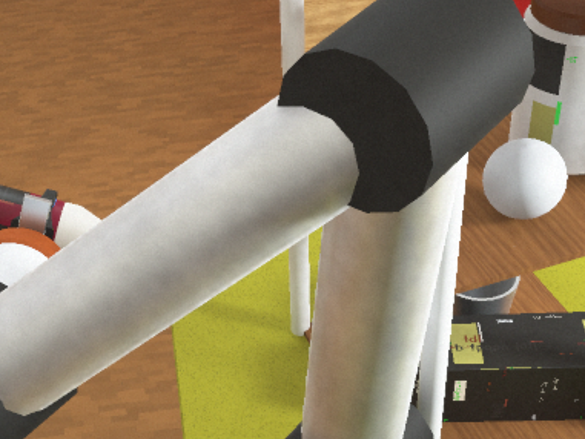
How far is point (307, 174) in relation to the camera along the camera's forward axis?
55.9cm

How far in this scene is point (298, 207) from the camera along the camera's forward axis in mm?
567

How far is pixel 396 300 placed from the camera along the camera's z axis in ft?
2.092

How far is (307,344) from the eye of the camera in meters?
1.099

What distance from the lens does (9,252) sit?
0.734 metres

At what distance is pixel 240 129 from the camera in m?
0.579

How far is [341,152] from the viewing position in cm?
55.6

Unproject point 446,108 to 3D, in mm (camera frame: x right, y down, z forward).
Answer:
(70, -51, 531)

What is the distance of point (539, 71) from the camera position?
81.8 centimetres

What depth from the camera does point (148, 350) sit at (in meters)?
2.093

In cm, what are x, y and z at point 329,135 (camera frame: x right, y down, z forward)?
(1.7, -4.1, 55.6)
